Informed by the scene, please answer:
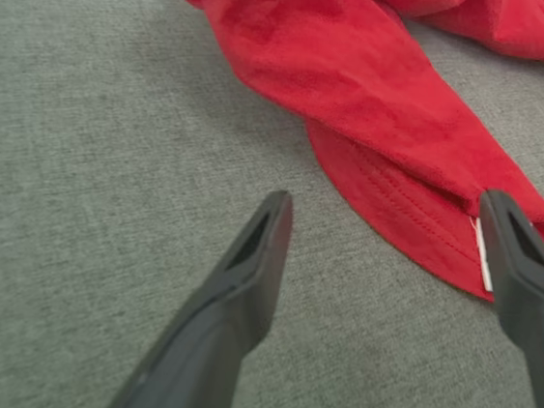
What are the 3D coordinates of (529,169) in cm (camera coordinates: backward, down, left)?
(-19.7, -1.5, -11.5)

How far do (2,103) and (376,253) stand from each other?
0.419ft

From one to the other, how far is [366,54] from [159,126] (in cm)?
7.9

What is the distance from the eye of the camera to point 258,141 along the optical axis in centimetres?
17.8

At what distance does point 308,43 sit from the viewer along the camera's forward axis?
0.540ft

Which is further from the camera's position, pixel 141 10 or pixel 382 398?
pixel 141 10

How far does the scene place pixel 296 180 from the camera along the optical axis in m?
0.171

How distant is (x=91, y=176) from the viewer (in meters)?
0.156

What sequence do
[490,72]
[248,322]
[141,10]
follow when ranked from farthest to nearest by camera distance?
[490,72]
[141,10]
[248,322]

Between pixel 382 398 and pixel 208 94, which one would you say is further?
pixel 208 94

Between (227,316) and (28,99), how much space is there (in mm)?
122

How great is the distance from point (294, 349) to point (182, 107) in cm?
9.5

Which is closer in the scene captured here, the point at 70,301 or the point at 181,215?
the point at 70,301

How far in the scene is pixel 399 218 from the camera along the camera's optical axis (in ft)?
0.530

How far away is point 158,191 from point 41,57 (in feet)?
0.227

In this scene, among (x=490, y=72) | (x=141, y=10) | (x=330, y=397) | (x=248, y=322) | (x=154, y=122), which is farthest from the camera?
(x=490, y=72)

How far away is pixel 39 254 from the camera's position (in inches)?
5.48

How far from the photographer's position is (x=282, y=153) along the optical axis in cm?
17.7

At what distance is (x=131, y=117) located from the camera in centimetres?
17.1

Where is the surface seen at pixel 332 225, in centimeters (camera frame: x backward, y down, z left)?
(-16.2, 0.7, -2.0)

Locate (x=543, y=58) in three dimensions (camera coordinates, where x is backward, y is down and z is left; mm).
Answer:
(-246, -85, -157)

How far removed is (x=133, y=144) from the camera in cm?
16.5

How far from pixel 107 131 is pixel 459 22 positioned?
0.600ft
